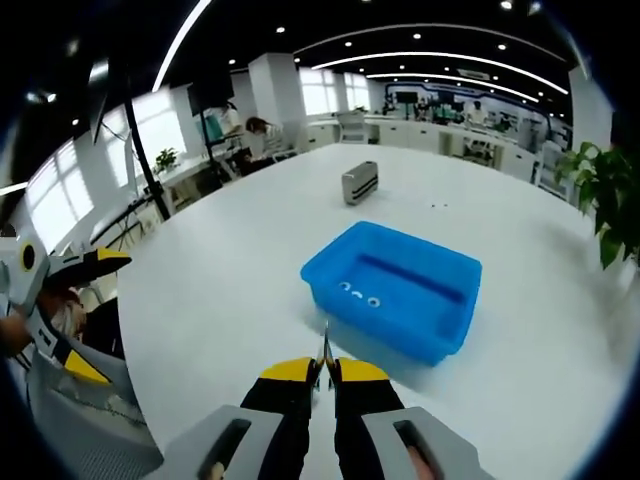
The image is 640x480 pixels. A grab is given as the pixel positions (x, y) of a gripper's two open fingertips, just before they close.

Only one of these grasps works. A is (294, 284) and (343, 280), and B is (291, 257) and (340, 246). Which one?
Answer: A

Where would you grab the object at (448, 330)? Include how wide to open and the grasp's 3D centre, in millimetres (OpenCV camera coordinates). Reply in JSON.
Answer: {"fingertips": [[391, 313], [409, 375]], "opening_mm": 67, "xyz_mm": [70, 77, 170]}

